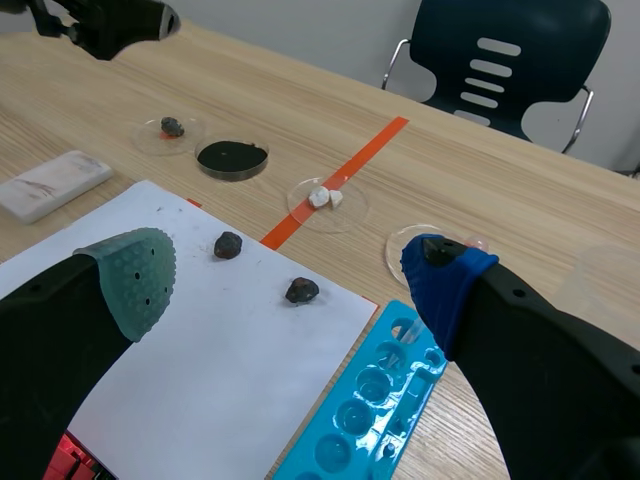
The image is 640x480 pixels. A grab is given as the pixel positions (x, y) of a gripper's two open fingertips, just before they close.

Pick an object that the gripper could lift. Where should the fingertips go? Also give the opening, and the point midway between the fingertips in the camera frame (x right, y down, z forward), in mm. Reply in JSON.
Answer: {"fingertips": [[159, 128], [180, 137]], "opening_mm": 38, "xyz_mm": [-203, -136, 505]}

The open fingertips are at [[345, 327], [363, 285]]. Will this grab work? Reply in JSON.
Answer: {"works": false, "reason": "misses"}

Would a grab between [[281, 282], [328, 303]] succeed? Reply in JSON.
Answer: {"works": true}

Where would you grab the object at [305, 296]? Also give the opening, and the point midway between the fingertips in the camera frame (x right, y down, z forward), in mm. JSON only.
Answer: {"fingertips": [[282, 286], [322, 304]], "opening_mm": 40, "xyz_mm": [-21, 51, 348]}

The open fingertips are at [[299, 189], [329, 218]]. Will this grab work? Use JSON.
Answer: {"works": true}

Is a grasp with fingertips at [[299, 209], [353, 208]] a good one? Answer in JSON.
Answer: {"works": false, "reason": "slips"}

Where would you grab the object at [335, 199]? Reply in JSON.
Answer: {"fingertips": [[298, 202], [351, 201]]}

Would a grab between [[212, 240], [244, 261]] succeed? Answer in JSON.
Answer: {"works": true}

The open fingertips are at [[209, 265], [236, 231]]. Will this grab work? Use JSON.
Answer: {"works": true}

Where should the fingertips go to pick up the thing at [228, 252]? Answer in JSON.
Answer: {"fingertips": [[203, 253], [254, 245]]}

